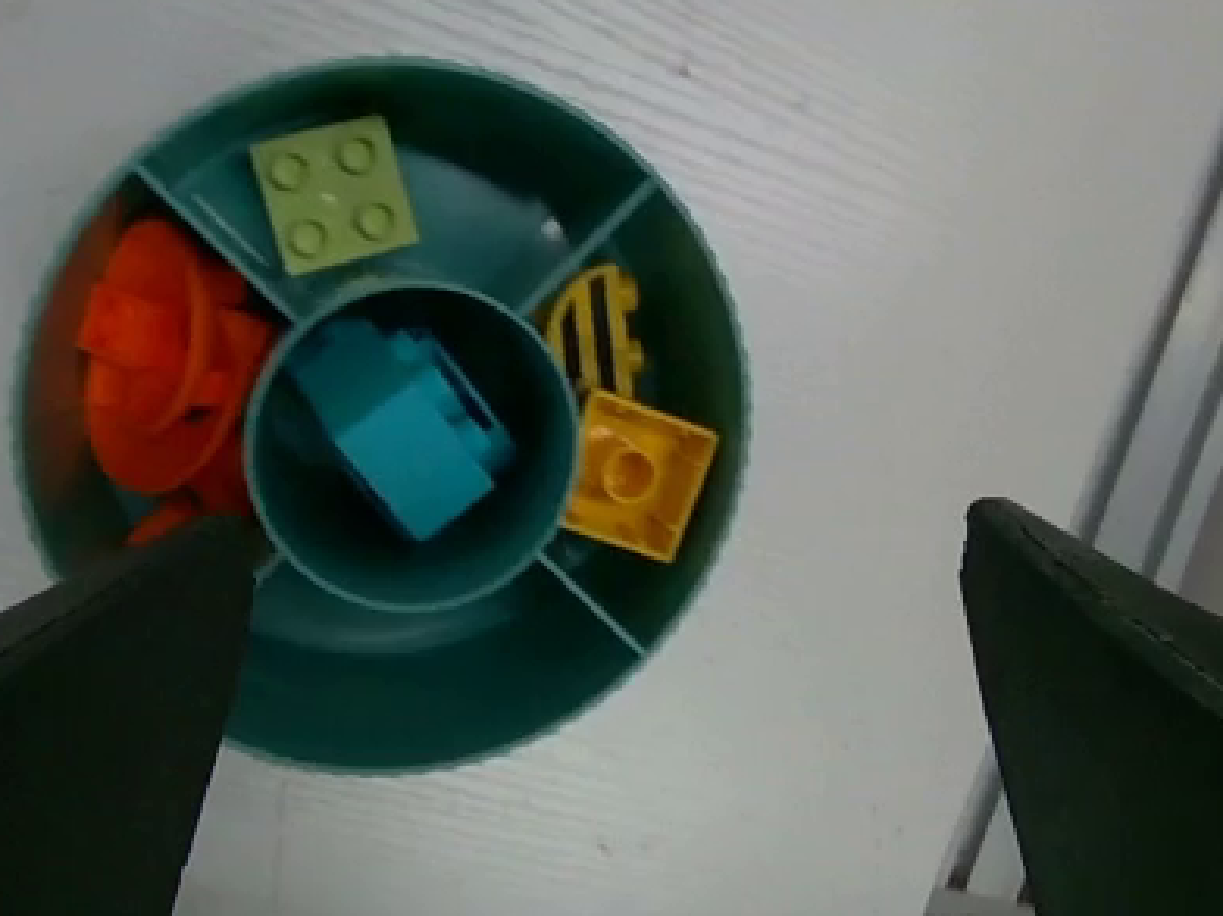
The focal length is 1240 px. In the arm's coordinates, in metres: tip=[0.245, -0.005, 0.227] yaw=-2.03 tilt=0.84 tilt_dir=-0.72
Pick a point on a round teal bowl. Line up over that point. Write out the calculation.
Round teal bowl: pixel (401, 654)
Going straight down, the gripper lands at: (481, 434)
Offset right in the picture ≈ -0.012 m
Offset up in the picture ≈ -0.064 m
Picture right, in the arm's axes = (cos(yaw), sin(yaw)) = (cos(-2.03), sin(-2.03)) = (-0.443, -0.896)
Picture up, in the arm's axes = (-sin(yaw), cos(yaw)) = (0.896, -0.443)
Move = offset right × picture right + offset up × picture up = -0.012 × (-0.443, -0.896) + (-0.064) × (0.896, -0.443) = (-0.052, 0.039) m
New position = tip + move = (0.245, -0.005) + (-0.052, 0.039) = (0.193, 0.034) m
Distance to move = √((-0.052)² + 0.039²) = 0.065 m
Already lined up (within 0.02 m)? 0.065 ≥ 0.02, so no
